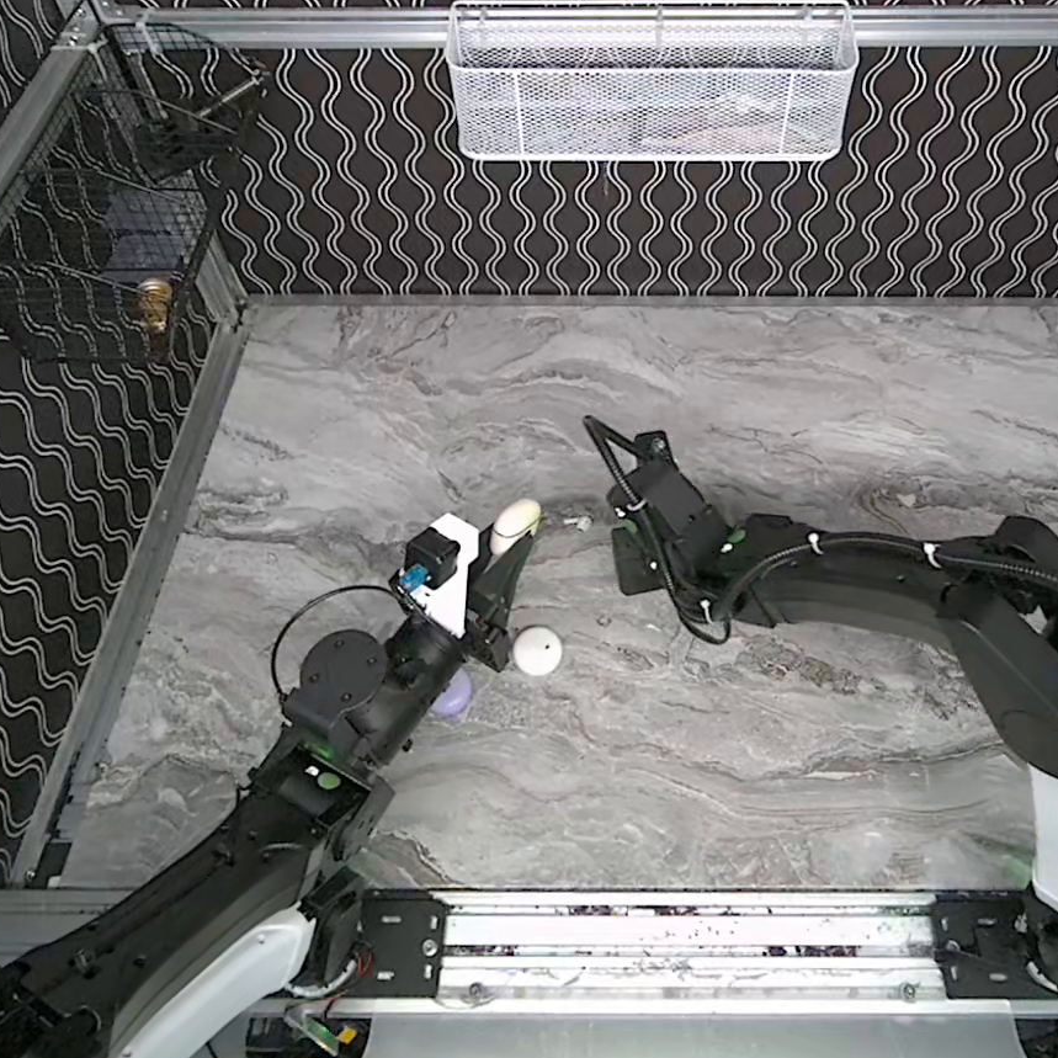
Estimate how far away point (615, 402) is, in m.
1.130
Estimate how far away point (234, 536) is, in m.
1.005
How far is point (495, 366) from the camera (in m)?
1.161
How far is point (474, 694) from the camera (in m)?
0.894
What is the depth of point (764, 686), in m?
0.905
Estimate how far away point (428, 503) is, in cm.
103.6
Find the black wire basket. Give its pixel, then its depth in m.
(109, 208), 0.924 m
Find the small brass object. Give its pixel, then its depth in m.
(154, 291), 0.838 m
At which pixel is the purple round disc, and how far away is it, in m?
(456, 698), 0.878 m
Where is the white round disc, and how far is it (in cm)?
(538, 652), 90.4 cm
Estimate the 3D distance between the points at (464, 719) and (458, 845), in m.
0.111
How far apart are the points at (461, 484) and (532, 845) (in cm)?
39.5
